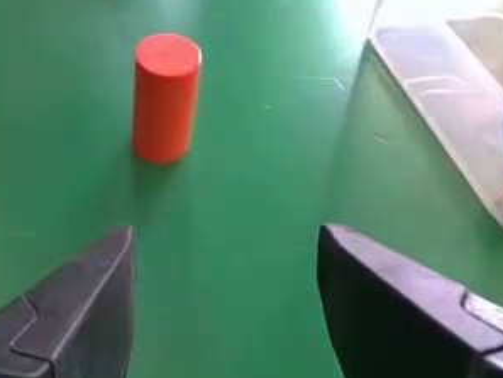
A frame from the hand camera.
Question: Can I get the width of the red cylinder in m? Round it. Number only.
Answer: 0.03

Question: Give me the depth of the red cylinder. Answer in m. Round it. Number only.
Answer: 0.24

